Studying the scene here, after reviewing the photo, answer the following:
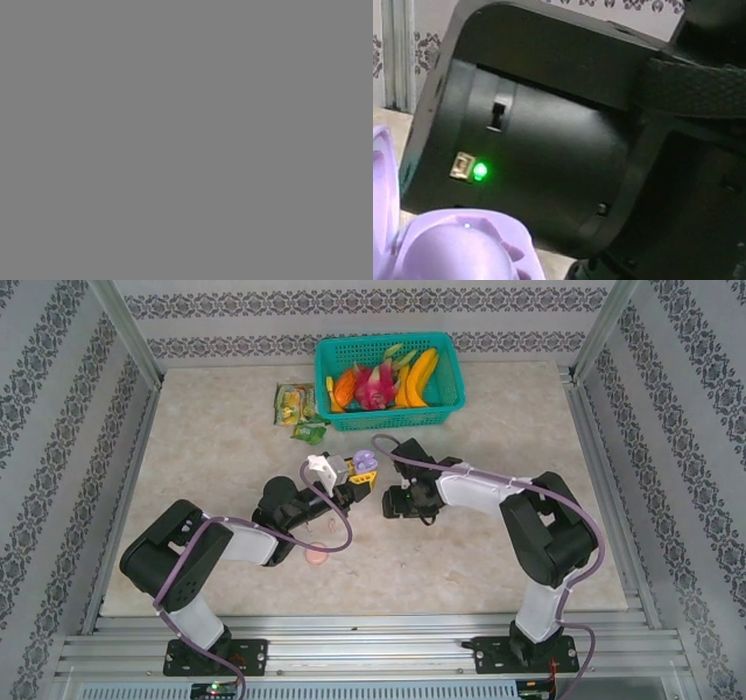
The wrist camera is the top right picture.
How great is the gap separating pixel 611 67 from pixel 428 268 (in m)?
0.087

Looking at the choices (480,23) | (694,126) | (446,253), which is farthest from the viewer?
(694,126)

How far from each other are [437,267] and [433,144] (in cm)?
6.5

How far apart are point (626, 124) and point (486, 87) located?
4.0cm

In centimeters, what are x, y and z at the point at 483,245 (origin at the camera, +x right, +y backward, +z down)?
(-1.0, -6.5, 1.3)

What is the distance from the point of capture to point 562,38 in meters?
0.131

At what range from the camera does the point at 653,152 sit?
14.5 centimetres

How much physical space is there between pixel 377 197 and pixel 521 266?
0.079ft

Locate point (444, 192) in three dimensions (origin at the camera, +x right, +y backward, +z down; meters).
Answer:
(-0.029, -0.129, 0.014)

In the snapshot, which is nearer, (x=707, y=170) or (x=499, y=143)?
(x=499, y=143)

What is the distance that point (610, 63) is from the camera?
13.6 cm

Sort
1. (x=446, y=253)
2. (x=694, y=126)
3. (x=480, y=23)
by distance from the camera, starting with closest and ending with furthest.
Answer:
(x=446, y=253) < (x=480, y=23) < (x=694, y=126)

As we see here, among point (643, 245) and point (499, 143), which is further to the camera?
point (643, 245)

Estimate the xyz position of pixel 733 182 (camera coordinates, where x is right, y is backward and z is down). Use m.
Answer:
(0.047, -0.154, 0.012)

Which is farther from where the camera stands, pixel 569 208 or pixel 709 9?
pixel 709 9

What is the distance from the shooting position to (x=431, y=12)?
76.5 cm

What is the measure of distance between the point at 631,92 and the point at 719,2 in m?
0.045

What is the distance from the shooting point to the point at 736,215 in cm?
15.5

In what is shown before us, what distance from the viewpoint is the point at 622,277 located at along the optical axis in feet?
0.559

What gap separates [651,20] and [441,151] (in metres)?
0.579

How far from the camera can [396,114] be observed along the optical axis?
73.4cm

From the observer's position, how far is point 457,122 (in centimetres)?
12.5

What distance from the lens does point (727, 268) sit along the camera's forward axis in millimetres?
159
